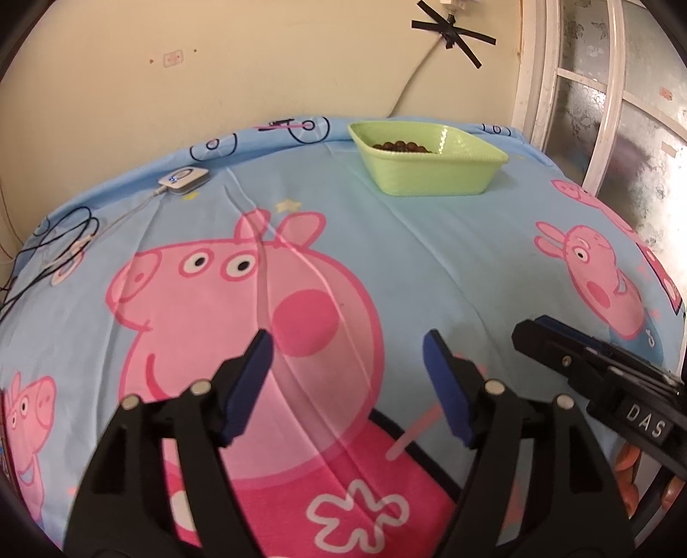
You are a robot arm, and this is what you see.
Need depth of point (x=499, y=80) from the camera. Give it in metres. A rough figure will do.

Approximately 0.43 meters.

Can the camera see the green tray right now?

Yep.

